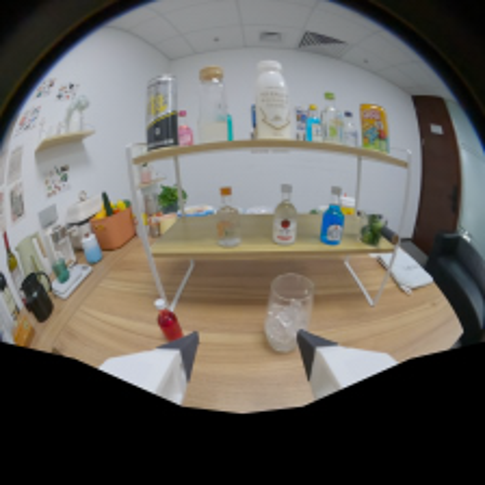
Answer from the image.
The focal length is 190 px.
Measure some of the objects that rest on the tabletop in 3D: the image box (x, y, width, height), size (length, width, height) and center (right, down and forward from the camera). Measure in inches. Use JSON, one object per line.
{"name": "clear glass with ice", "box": [264, 273, 50, 80], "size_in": [2.7, 2.6, 5.3], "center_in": [2.8, 4.9, 11.0]}

